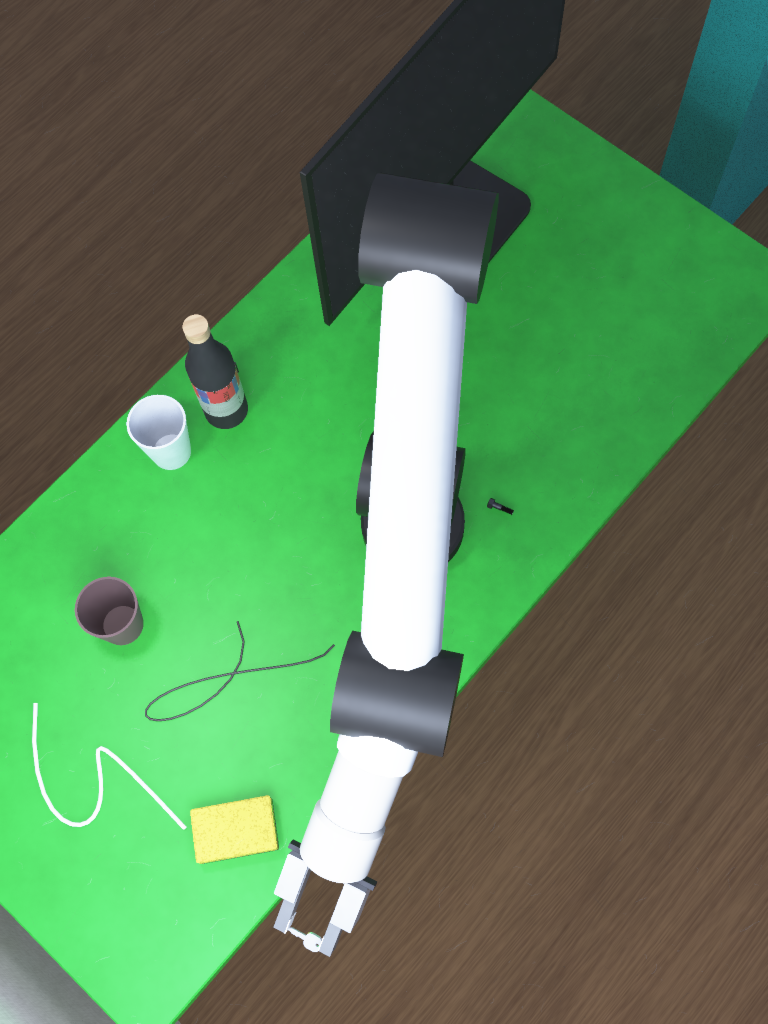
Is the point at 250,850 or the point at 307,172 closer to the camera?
the point at 307,172

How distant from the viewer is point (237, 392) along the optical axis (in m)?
1.56

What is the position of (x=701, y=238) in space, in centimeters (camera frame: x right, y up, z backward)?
(44.7, 38.5, -170.4)

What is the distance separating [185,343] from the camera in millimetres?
2483

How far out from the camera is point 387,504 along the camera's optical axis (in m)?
1.11

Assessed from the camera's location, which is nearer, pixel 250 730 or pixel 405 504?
pixel 405 504

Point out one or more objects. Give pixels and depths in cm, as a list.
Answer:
- bottle [213, 376]: 149.1 cm
- monitor [429, 127]: 145.7 cm

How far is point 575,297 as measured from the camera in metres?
1.68

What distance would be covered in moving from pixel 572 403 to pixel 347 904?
73.8cm

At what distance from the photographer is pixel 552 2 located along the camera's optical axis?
1.56m

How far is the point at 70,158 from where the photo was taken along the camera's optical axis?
104.29 inches

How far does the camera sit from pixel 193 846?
144.3cm

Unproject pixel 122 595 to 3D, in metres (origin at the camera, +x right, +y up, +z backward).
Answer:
(-0.327, -0.104, -1.513)

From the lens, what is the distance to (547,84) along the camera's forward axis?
2.67 meters

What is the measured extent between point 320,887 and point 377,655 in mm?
1113

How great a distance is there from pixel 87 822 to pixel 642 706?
1.11 m

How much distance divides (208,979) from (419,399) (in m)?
0.74

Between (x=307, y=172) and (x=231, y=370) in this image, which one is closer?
(x=307, y=172)
